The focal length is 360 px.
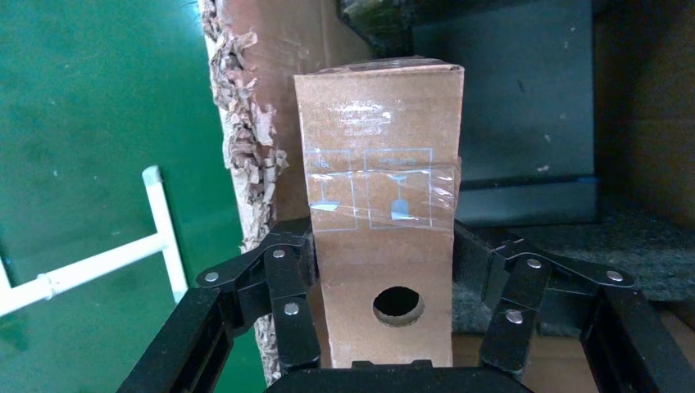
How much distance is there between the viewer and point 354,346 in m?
0.158

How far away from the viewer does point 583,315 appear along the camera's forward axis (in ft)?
0.359

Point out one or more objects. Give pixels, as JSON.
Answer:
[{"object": "box", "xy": [377, 164]}]
